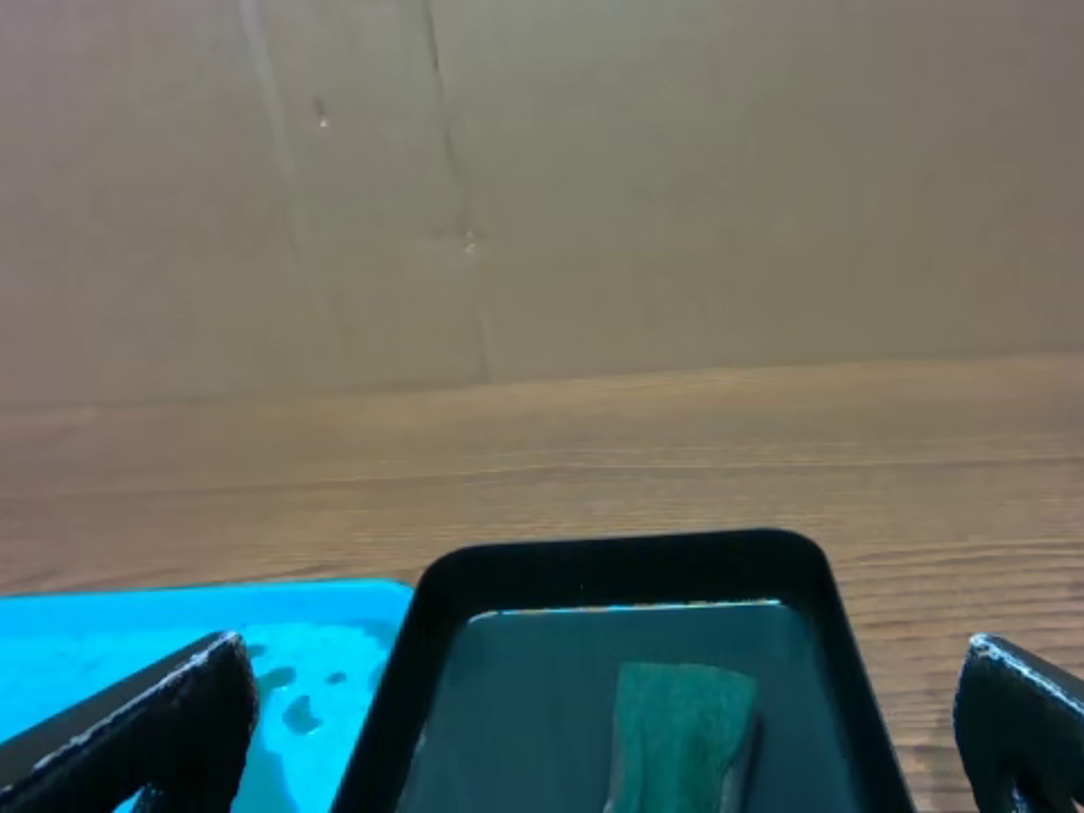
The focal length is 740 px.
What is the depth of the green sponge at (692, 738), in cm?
28.5
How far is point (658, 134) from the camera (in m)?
0.561
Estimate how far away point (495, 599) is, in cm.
36.7
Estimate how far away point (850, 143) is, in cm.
55.3
